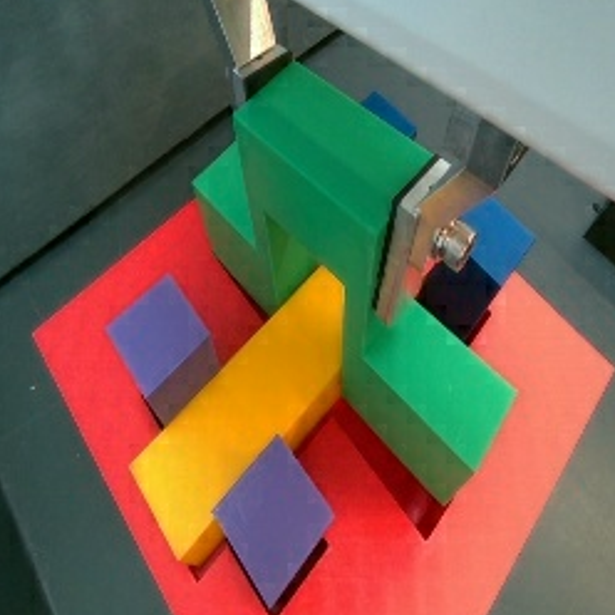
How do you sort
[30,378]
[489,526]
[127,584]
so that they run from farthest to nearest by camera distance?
[30,378] > [127,584] > [489,526]

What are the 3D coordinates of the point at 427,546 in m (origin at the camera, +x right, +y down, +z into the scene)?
(0.055, 0.083, 0.179)

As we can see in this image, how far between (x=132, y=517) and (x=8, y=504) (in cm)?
11.1

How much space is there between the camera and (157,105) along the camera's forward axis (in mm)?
318

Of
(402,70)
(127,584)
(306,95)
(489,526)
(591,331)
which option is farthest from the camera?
(402,70)

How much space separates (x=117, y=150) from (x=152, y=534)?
0.761 ft

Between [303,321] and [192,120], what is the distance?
219 millimetres

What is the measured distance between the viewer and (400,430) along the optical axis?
164mm

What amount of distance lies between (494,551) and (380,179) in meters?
0.145

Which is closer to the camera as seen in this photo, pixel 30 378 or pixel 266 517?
pixel 266 517

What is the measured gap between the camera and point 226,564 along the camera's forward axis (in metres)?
0.172

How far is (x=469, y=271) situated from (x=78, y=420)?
19.8 cm

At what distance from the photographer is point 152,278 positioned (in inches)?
8.91

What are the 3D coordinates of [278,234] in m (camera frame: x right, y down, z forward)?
(-0.012, -0.024, 0.169)

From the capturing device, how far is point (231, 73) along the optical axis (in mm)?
135

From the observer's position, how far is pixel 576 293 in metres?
0.301

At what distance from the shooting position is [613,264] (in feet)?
1.025

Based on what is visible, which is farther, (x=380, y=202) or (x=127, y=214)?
(x=127, y=214)

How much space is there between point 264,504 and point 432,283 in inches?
4.82

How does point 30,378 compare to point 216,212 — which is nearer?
point 216,212

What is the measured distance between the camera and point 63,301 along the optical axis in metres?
0.279

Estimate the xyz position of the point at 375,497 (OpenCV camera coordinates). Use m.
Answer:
(0.033, 0.068, 0.187)

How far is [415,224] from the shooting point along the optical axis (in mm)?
104
